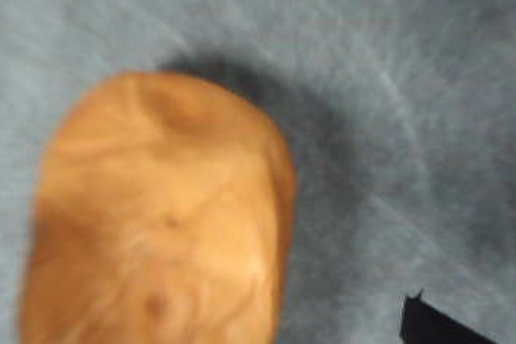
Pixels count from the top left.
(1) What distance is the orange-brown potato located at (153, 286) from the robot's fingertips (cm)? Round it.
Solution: 1
